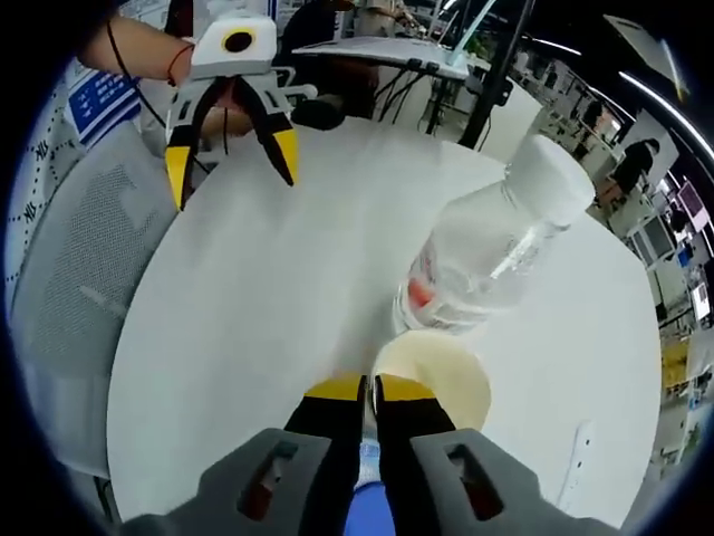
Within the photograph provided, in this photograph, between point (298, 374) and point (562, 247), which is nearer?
point (298, 374)

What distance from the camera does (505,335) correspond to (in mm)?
210

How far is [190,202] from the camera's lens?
237 mm

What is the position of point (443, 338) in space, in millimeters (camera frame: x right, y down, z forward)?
(42, 38, 125)

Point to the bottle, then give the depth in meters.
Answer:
(492, 245), 0.079 meters

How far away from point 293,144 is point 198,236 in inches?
6.19

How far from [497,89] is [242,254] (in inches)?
19.75

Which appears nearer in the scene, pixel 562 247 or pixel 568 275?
pixel 568 275

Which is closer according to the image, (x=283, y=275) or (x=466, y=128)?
(x=283, y=275)

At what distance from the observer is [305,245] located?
0.749 feet

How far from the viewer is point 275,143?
0.16 meters

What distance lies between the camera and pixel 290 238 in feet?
0.75

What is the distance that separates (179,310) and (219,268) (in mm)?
63

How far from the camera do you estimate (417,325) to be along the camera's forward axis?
14.2cm

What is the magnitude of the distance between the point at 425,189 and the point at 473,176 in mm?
106

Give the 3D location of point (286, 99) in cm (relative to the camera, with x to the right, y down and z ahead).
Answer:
(-7.6, -15.8, 16.5)

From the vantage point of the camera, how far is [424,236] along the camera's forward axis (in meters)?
0.25

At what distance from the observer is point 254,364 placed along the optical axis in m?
0.17

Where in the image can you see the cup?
(441, 373)
